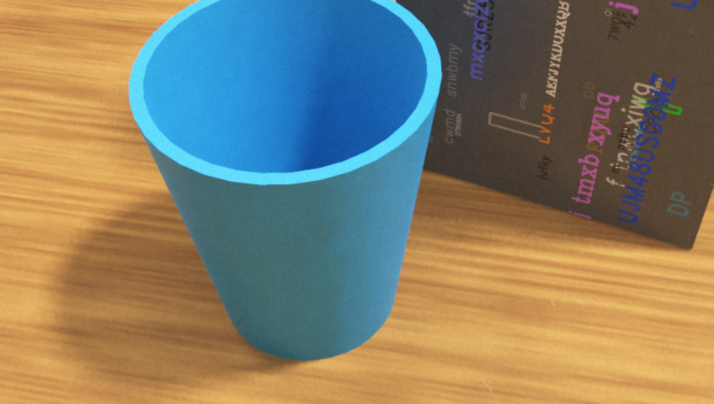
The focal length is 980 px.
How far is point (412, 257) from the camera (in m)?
0.270
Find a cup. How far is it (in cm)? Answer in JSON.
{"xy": [293, 114], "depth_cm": 25.1}
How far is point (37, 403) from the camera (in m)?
0.243
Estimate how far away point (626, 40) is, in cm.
22.9
